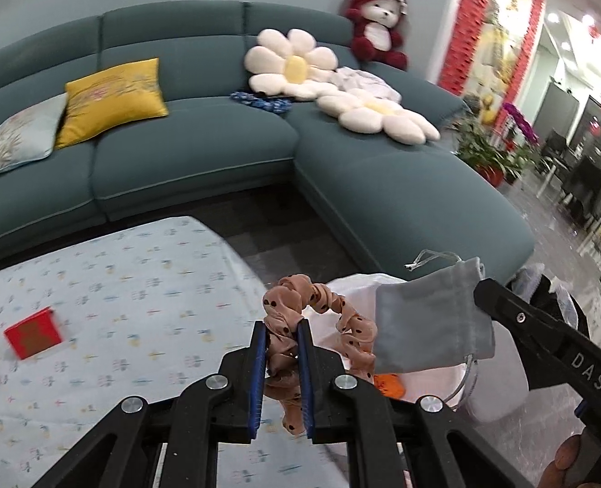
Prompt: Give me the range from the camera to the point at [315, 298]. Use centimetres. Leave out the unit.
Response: 13.8

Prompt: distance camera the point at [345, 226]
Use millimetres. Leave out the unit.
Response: 773

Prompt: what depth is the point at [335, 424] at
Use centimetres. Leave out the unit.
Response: 6.4

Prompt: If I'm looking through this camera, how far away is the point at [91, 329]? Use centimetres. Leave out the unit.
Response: 28.7

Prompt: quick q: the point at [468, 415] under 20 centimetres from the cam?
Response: nope

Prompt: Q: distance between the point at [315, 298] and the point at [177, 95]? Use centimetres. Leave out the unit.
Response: 124.3

